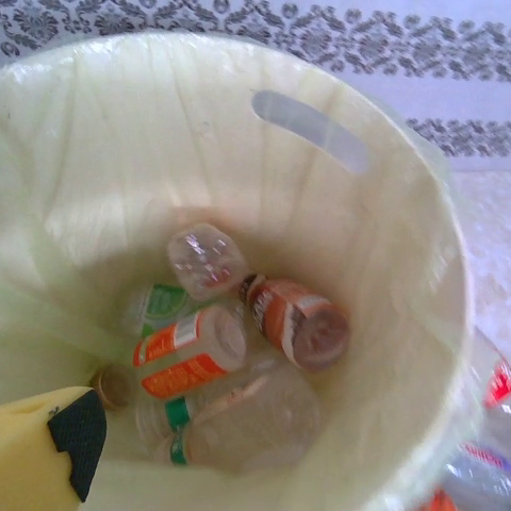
If this photo were rotated a quarter turn clockwise, would the brown-label bottle at pixel column 293, row 318 end up above or below the orange-label bottle at pixel column 181, row 357? below
Interpolating halfway from the brown-label bottle at pixel column 293, row 318 toward the orange-label bottle at pixel column 181, row 357, is the new point to the right or left of where you started? left
